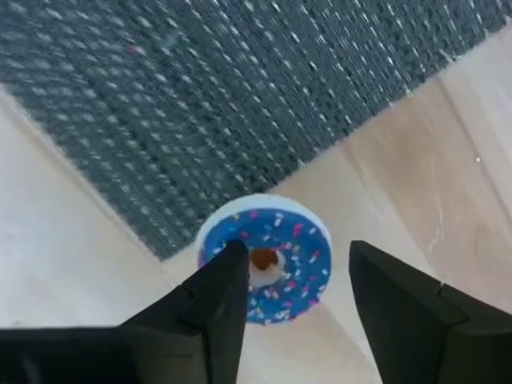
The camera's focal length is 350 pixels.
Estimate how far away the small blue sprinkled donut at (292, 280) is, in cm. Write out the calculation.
Physical size ≈ 4.5 cm
Opposite edges: (224, 204), (314, 304)
Size in the image = √((314 - 224)² + (304 - 204)²) = 135 px
Depth = focal length · physical size / size in the image = 350 · 4.5 / 135 = 11.7 cm
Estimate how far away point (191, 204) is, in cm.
12.7
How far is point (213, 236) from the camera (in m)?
0.109
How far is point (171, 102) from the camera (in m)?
0.115
